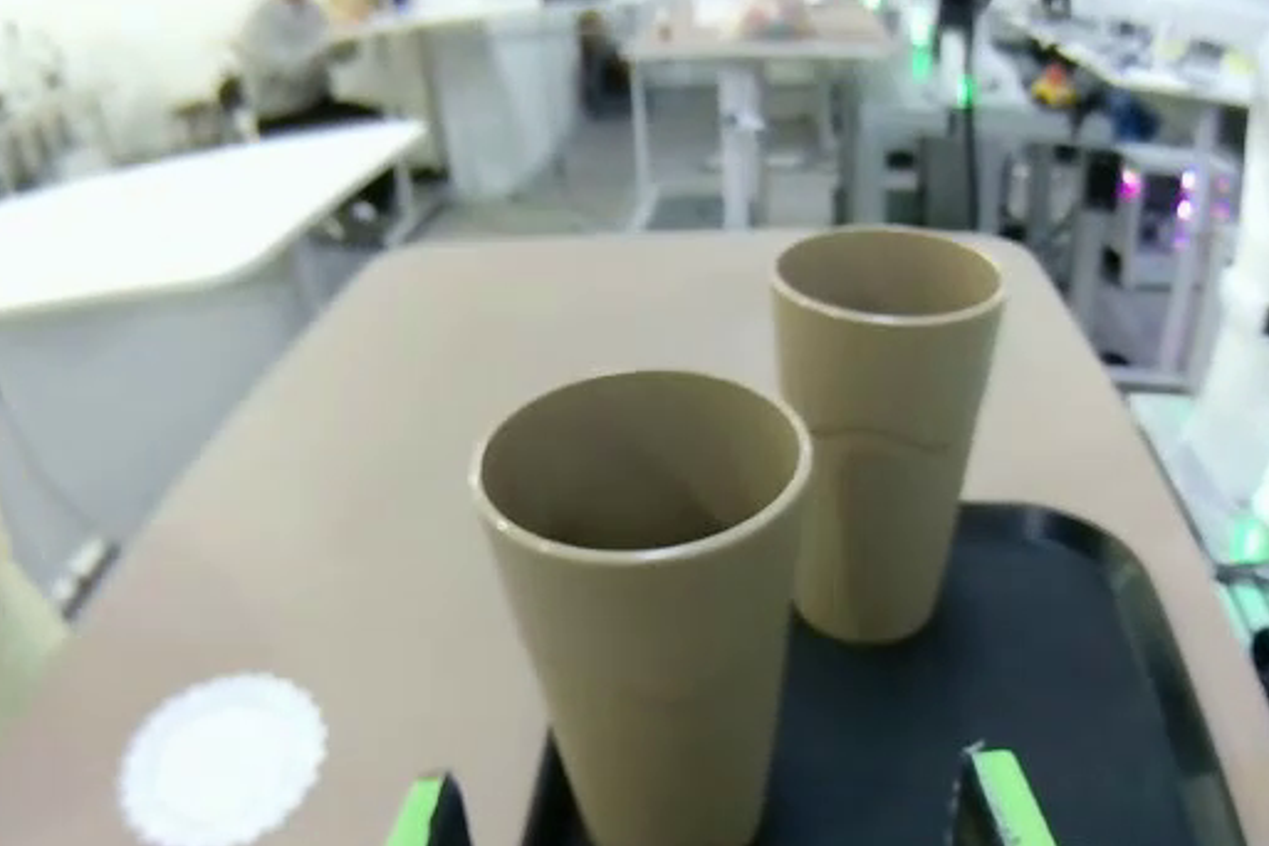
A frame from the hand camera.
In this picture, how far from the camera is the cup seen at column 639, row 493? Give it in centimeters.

28 cm, roughly.

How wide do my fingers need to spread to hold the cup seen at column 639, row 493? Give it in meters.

Best guess: 0.07 m.

